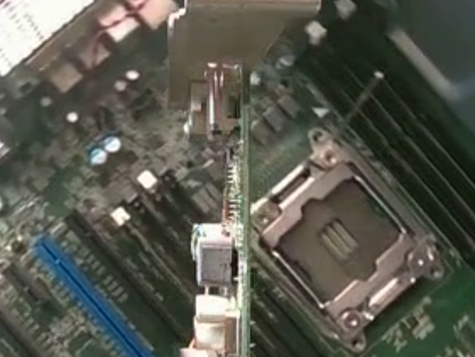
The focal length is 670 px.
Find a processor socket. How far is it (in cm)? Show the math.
Location: (342, 234)
Edges: (285, 179), (398, 296)
Size in the image = √((398 − 285)² + (296 − 179)²) = 163 px
True size ≈ 8.3 cm
Depth = focal length × true size / size in the image = 670 × 8.3 / 163 = 34.1 cm
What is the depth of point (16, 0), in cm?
25.4
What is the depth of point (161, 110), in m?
0.346
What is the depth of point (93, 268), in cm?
34.1
